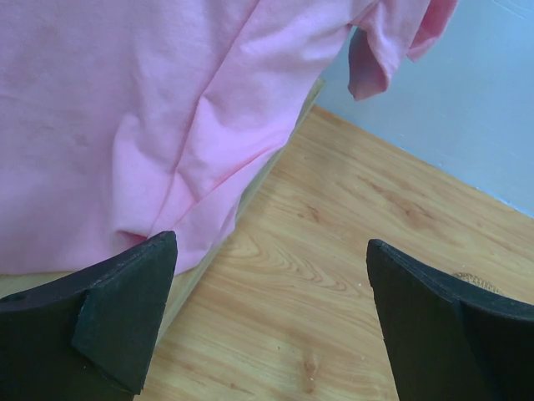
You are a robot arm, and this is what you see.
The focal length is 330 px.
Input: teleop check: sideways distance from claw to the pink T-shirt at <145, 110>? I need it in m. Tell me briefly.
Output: Roughly 0.09 meters left for the pink T-shirt at <145, 110>.
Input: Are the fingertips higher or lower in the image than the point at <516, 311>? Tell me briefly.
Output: In the image, the fingertips appear higher than the point at <516, 311>.
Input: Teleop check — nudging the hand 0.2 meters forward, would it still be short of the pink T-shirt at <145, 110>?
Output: no
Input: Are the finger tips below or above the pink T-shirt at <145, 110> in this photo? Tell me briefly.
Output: In the photo, the finger tips are below the pink T-shirt at <145, 110>.
